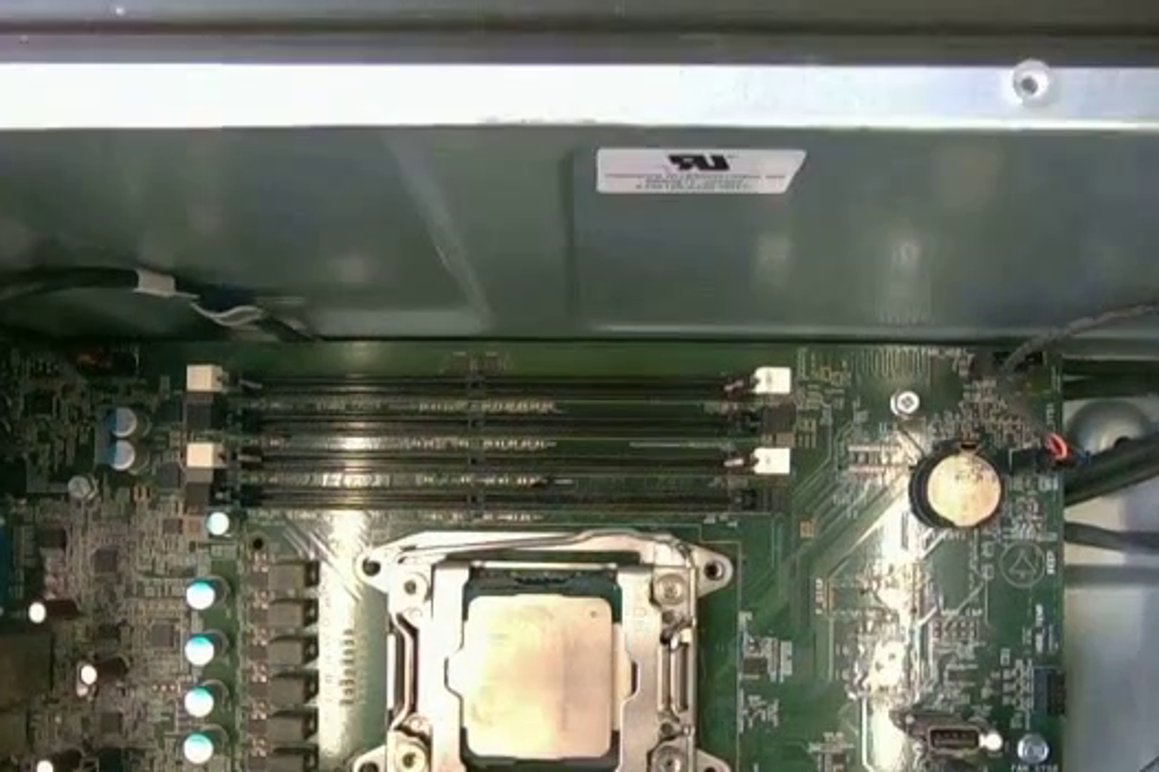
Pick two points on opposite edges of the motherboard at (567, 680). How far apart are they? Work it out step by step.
True size ≈ 27.9 cm
Opposite edges: (47, 680), (1063, 680)
Size in pixels = 1063 − 47 = 1016 px
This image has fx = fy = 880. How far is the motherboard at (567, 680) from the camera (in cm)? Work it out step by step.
Depth = focal length × true size / size in pixels = 880 × 27.9 / 1016 = 24.2 cm
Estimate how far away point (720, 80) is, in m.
0.09
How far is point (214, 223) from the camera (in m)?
0.17
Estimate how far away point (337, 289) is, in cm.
20.5
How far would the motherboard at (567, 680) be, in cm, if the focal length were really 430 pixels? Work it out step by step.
Depth = focal length × true size / size in pixels = 430 × 27.9 / 1016 = 11.8 cm
